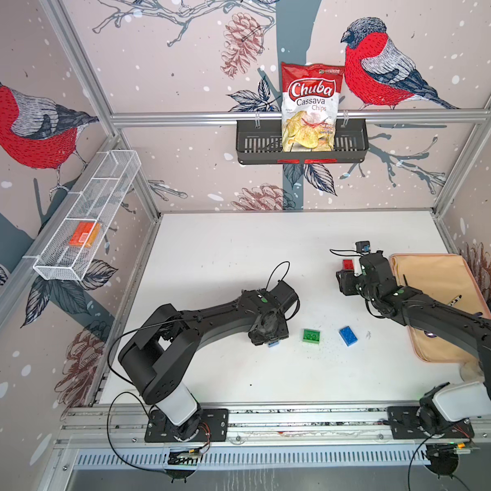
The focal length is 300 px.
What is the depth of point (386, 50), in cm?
84.1
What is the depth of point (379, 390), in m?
0.810
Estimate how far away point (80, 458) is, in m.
0.709
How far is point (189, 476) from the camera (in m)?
0.687
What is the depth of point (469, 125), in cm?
101.9
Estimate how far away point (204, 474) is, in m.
0.696
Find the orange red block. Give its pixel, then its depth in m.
(84, 234), 0.723 m
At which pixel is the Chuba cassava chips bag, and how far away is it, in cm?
(310, 93), 86.4 cm
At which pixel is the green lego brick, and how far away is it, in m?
(311, 336), 0.894 m
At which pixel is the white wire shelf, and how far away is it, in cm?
(66, 251), 71.6 cm
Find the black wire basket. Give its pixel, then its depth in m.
(258, 141), 0.963 m
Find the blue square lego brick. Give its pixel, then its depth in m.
(348, 336), 0.877 m
